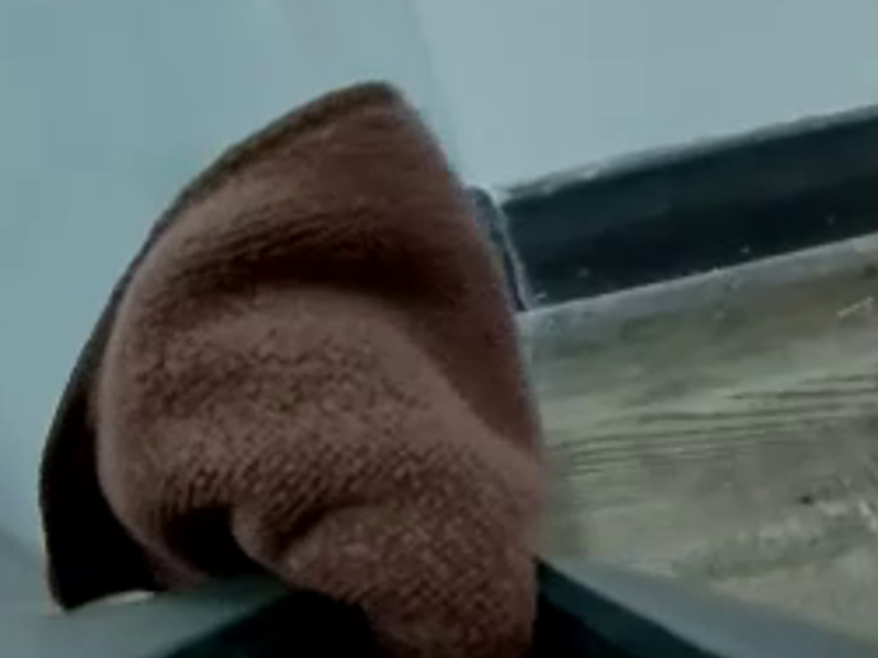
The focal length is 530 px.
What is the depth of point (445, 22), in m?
0.339
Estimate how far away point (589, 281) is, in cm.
39.3
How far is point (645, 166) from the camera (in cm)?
35.8
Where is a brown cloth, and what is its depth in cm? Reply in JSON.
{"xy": [295, 393], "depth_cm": 7.2}
